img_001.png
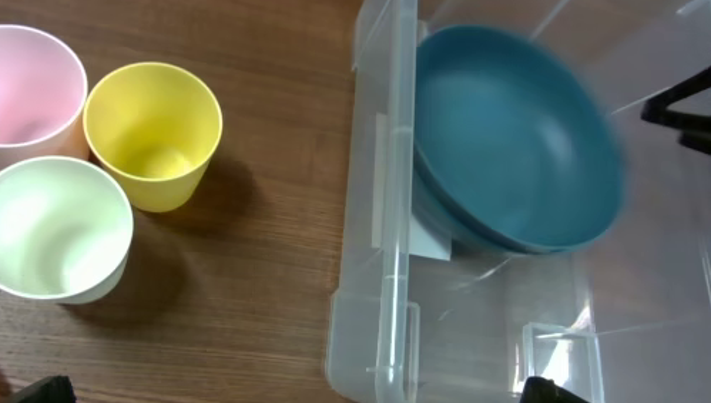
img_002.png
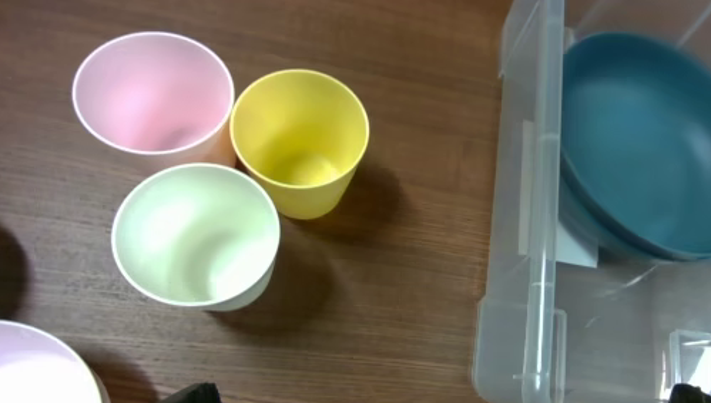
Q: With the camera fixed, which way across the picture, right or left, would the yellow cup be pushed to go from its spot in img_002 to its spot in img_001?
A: left
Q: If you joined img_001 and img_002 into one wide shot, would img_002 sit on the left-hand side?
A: yes
